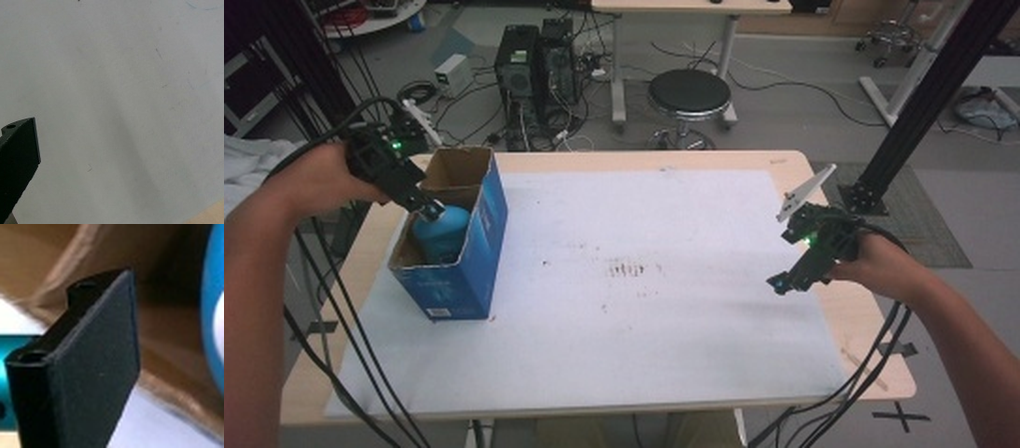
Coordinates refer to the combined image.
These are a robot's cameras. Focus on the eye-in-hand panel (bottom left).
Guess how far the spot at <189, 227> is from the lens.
It's roughly 28.9 centimeters from the lens.
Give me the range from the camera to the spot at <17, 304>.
17.4 centimeters from the camera.
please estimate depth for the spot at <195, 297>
29.9 centimeters, roughly.
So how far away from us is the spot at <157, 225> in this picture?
Somewhere near 22.8 centimeters.
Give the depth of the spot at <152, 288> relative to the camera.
About 27.8 centimeters.
